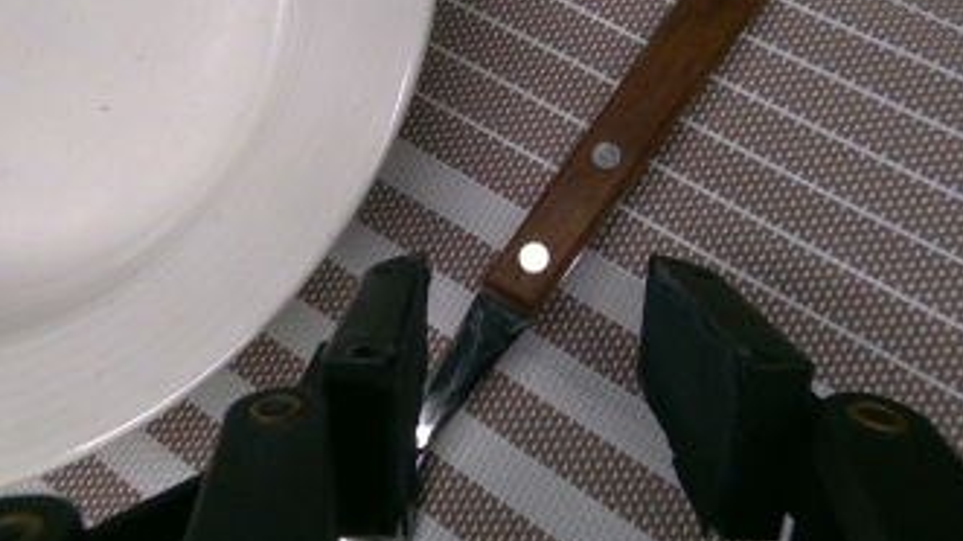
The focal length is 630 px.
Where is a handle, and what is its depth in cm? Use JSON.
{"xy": [720, 1], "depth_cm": 14.6}
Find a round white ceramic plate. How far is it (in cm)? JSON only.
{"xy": [138, 65], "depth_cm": 16.4}
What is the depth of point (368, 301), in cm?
8.5
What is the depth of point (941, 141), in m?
0.14
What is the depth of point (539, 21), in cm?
15.9
